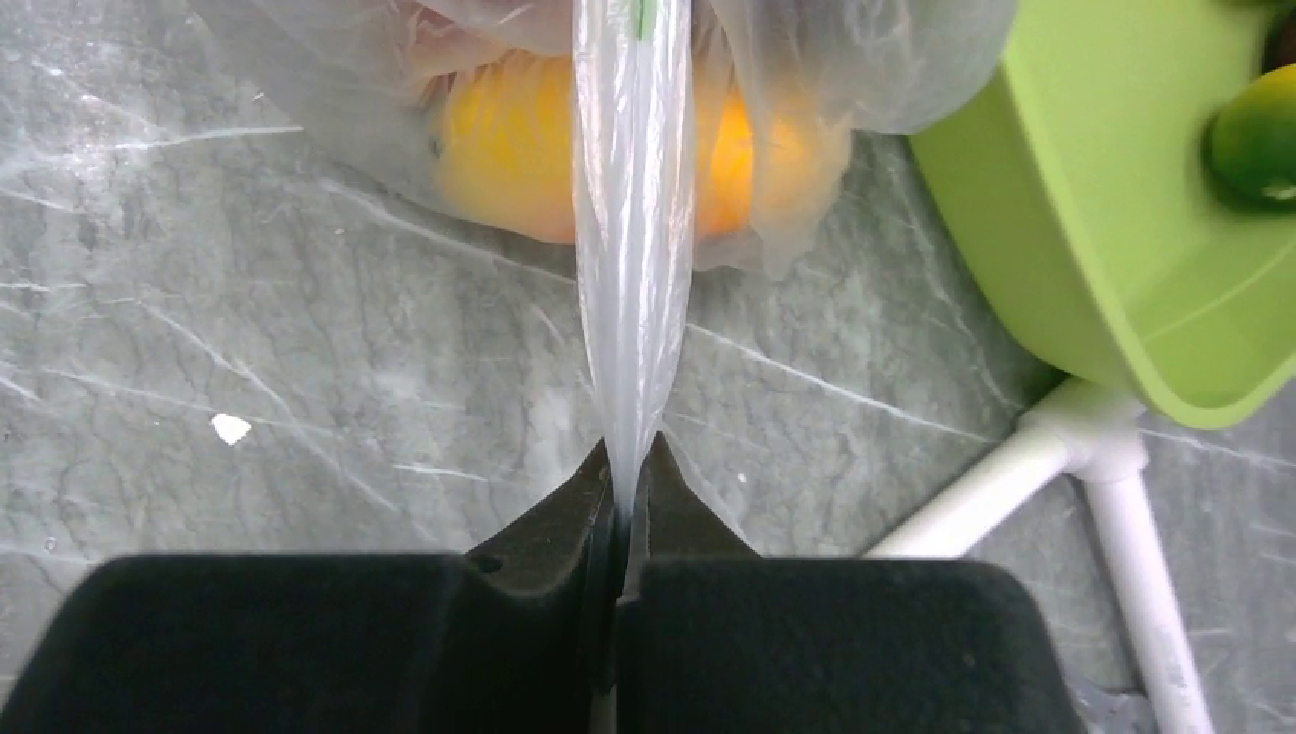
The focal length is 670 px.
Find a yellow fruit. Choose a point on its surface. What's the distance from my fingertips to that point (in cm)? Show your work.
Where the fingertips would meet: at (634, 447), depth ≈ 14.9 cm
Yellow fruit: at (1253, 130), depth ≈ 33.3 cm
Forward = object depth − fingertip depth = 33.3 − 14.9 = 18.4 cm
Right of the fingertips ≈ 30.7 cm
Down from the fingertips ≈ -13.7 cm
Distance = √(forward² + right² + down²) = √(18.4² + 30.7² + (-13.7)²) = 38.3 cm
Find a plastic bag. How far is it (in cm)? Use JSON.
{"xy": [425, 83], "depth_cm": 16.9}
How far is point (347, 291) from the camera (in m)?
0.21
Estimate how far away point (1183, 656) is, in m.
0.35
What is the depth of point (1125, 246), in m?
0.35
